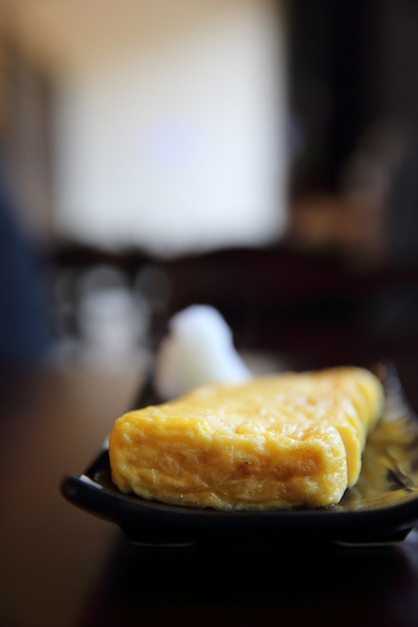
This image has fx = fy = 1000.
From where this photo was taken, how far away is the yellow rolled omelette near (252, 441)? About 335 millimetres
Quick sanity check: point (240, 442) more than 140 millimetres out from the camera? Yes
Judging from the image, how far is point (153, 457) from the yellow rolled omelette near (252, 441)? About 34 millimetres
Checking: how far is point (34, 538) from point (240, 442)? About 86 millimetres
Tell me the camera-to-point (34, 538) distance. About 360 millimetres
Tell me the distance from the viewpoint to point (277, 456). About 333 millimetres
